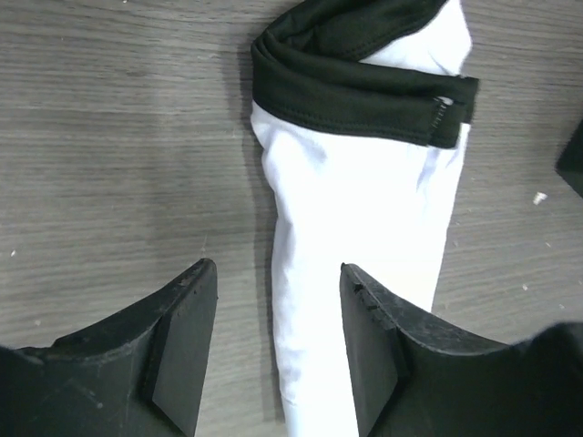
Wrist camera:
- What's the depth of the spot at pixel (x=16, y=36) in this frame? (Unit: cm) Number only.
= 13.2
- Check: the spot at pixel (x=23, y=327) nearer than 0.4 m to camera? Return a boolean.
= True
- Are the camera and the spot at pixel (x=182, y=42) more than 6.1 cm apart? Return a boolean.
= True
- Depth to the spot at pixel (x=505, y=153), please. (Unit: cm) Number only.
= 23.6
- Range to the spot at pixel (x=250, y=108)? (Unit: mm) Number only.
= 169
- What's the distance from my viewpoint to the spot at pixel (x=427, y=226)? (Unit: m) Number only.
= 0.197
